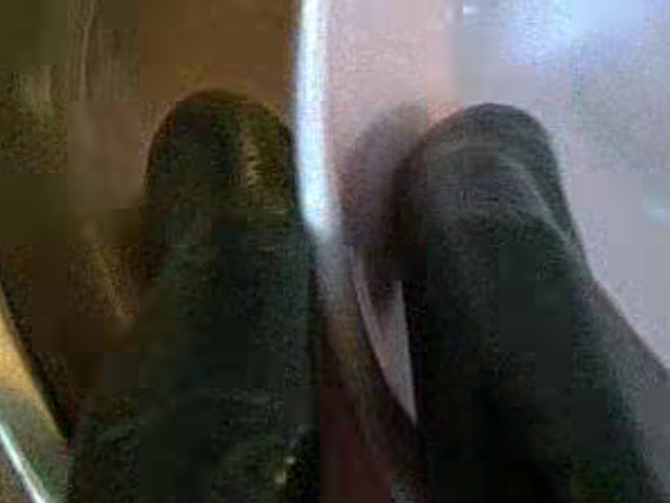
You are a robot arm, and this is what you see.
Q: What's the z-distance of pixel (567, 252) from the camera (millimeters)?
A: Roughly 75 mm.
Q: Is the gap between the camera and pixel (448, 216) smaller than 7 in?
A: yes
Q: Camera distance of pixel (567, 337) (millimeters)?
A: 66 mm from the camera.
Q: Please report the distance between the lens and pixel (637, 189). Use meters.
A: Its depth is about 0.120 m.
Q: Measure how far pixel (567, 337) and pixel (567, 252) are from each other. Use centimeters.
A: Estimated: 1.1 cm.
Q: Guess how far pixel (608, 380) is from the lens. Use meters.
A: 0.064 m, roughly.
